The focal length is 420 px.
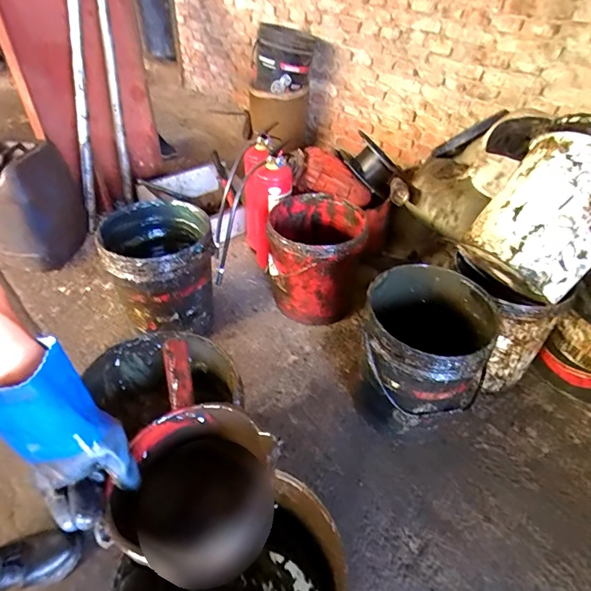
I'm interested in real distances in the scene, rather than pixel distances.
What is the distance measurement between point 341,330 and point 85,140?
4.227 feet

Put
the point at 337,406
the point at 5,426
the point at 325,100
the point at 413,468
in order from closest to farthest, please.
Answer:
the point at 5,426, the point at 413,468, the point at 337,406, the point at 325,100

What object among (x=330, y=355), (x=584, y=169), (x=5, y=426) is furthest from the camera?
(x=330, y=355)

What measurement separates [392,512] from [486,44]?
66.86 inches

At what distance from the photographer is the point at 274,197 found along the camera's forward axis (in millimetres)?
1494

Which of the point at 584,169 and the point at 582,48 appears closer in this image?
the point at 584,169

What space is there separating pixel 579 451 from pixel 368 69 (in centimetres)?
199.1

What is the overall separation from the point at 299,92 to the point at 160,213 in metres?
1.335

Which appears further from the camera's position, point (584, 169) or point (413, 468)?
point (413, 468)

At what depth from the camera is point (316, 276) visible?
130.6cm

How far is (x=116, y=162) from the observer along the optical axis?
188.0 centimetres

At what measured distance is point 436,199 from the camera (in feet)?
5.043

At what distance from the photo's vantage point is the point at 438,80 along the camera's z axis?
1920 millimetres

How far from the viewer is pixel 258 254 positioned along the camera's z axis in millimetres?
1793

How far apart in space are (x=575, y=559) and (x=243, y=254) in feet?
4.652

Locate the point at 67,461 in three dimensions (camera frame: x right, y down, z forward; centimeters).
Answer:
(-23.0, 16.7, 42.5)

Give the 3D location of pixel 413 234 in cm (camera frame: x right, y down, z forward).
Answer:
(47.5, -24.4, 169.7)

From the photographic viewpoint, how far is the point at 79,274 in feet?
5.420

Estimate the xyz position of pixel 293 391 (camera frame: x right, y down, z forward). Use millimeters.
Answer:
(-6, 287, 1268)

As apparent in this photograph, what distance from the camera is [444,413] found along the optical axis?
1.018 metres

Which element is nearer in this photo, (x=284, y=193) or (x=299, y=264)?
(x=299, y=264)

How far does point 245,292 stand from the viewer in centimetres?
162.0

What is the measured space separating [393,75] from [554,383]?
1.592m
